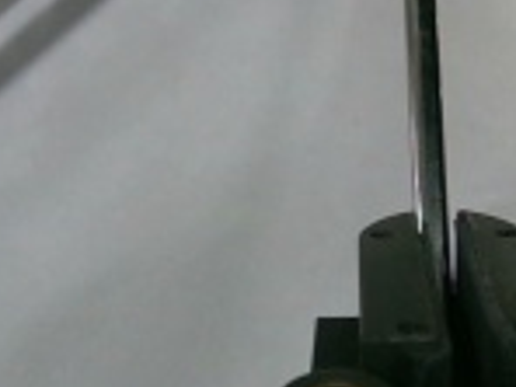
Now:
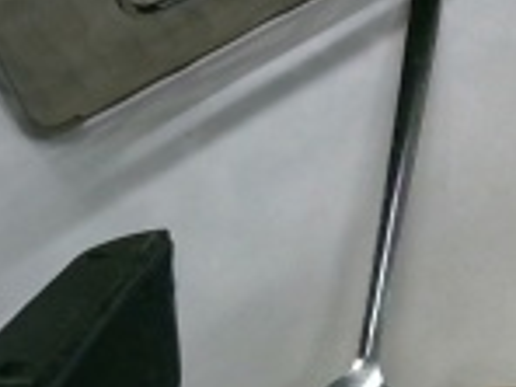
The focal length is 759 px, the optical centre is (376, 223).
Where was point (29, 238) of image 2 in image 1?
out of view
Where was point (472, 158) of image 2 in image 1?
out of view
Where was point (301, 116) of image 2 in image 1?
out of view
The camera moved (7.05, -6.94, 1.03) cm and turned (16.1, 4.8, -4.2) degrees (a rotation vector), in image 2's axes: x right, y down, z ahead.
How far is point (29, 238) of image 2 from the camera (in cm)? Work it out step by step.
In image 1: out of view, so can't triangulate
Depth by eye ≈ 19.5 cm
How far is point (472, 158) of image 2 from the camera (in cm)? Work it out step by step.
In image 1: out of view, so can't triangulate
Depth by eye ≈ 22.1 cm
